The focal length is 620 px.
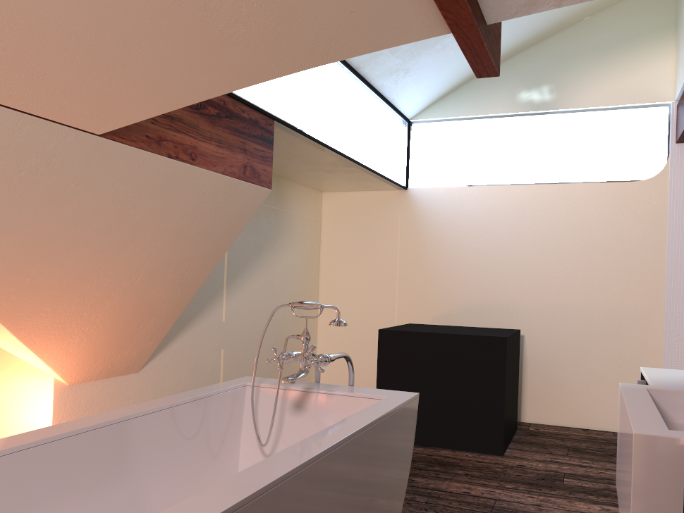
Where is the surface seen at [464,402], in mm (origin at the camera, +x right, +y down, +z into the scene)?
(806, 959, 4085)

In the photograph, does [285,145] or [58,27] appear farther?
[285,145]

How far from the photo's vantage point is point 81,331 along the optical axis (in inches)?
109

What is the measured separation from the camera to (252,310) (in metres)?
4.60

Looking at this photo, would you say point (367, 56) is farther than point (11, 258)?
Yes

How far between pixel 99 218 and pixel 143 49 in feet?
2.56

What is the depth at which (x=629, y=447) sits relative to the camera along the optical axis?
45.9 inches

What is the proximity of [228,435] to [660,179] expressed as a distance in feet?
12.6

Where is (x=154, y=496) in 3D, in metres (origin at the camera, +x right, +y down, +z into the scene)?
(-0.63, 0.80, 2.06)

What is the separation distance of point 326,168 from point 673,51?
9.13 ft

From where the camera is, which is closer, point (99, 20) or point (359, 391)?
point (99, 20)

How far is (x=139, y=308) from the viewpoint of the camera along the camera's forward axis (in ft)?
9.83

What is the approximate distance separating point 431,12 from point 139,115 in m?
1.09

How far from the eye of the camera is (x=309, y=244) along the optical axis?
5519 millimetres

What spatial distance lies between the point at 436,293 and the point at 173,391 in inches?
96.5

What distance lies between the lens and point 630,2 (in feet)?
16.2

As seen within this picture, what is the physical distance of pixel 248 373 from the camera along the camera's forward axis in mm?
4575

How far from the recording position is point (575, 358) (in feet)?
16.0

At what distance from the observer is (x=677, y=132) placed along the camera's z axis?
183 inches

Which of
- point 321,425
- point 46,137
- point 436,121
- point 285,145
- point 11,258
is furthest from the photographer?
point 436,121

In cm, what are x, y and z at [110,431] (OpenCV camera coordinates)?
(-70, 53, 188)

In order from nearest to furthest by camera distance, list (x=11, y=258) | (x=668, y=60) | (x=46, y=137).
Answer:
(x=46, y=137), (x=11, y=258), (x=668, y=60)

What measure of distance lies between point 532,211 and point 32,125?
13.2 feet
